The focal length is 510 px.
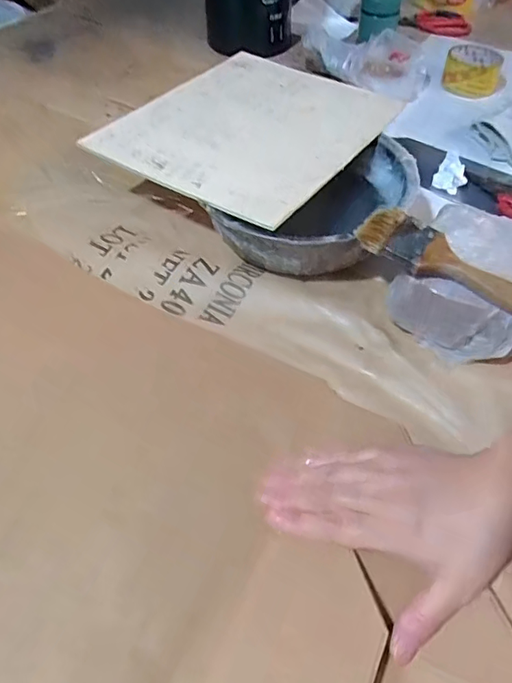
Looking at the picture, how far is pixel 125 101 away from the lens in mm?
766

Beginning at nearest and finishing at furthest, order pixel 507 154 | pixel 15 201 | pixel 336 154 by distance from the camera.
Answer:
pixel 336 154 < pixel 15 201 < pixel 507 154

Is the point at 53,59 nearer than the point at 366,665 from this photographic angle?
No

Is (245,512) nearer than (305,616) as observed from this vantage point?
No

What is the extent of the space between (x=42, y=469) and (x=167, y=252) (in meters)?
0.250

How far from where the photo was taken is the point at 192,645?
0.303 meters

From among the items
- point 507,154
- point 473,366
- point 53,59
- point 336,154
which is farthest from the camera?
point 53,59

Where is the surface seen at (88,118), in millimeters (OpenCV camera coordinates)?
(-240, -322, 737)

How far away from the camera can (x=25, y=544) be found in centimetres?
32.9

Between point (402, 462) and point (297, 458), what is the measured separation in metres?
0.073

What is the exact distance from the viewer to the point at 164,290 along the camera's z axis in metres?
0.500

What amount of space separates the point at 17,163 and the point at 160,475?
466 millimetres

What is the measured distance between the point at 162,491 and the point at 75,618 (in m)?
0.082

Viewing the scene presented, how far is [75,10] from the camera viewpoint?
0.957 metres

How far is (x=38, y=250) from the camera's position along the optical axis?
1.685ft

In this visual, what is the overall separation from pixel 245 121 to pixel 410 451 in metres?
0.392

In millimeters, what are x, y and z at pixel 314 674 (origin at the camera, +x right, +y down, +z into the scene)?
(32, 178, 288)

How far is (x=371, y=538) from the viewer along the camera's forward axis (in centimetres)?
31.5

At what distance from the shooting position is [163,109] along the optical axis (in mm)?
566

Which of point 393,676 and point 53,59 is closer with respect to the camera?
point 393,676

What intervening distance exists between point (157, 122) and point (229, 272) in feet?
0.632

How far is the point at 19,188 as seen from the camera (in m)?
0.596

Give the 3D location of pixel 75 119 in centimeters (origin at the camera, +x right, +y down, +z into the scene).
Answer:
(-25.8, -31.9, 73.5)
